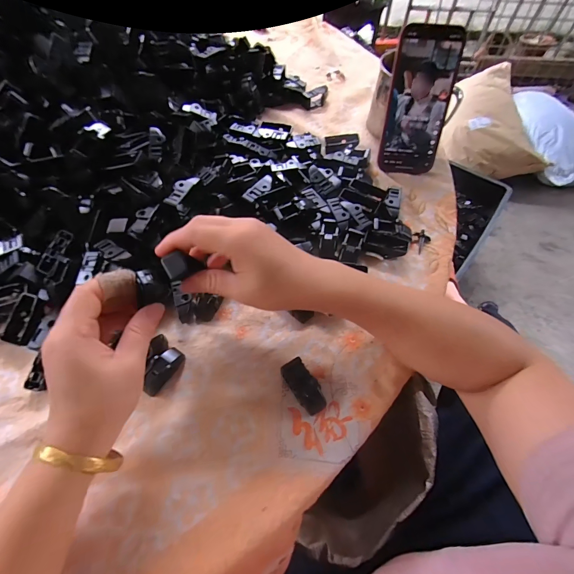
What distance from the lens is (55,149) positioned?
0.341m

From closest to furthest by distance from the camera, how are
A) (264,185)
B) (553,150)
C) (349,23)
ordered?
(264,185) → (553,150) → (349,23)

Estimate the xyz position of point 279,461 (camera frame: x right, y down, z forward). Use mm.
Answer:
(-6, 149, 262)

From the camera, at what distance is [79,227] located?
326mm

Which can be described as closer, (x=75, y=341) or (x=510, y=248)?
(x=75, y=341)

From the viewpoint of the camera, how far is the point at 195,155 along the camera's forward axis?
1.249 feet

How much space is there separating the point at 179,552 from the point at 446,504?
0.368 metres

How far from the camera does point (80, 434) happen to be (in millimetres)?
190

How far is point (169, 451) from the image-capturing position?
26.5cm

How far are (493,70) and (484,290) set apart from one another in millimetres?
836

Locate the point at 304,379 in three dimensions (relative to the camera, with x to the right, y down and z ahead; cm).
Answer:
(1.6, 8.3, 27.8)

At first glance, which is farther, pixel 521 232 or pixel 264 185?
pixel 521 232

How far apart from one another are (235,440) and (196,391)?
57 mm

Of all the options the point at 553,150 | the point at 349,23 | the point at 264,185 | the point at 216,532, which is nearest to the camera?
the point at 216,532

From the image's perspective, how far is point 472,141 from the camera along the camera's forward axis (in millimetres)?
1152

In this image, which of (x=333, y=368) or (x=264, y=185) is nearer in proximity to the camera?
(x=333, y=368)

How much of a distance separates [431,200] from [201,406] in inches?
14.42

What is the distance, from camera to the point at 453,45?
1.149 ft

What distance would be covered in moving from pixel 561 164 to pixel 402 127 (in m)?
1.052

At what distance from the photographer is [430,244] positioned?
1.216 ft

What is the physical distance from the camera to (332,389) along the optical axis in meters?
0.292

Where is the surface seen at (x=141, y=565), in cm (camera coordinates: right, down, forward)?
(-10.7, 20.5, 22.6)

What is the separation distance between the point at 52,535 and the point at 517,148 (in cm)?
146.6
